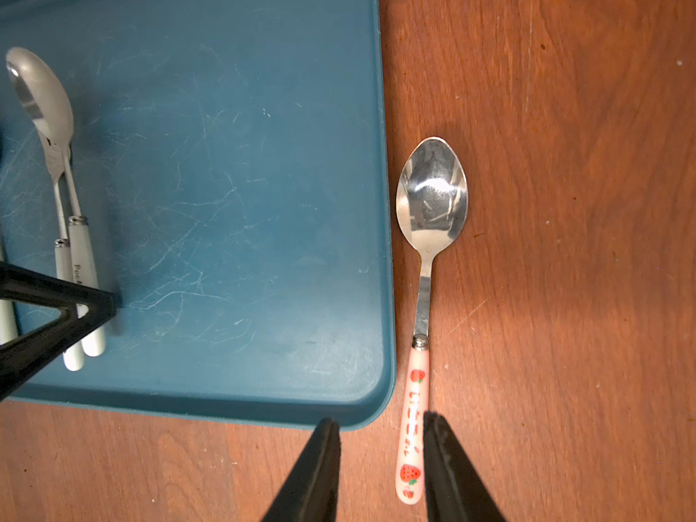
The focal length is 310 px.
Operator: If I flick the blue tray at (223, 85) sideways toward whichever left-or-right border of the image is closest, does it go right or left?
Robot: left
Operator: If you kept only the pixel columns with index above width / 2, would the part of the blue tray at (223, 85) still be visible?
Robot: no
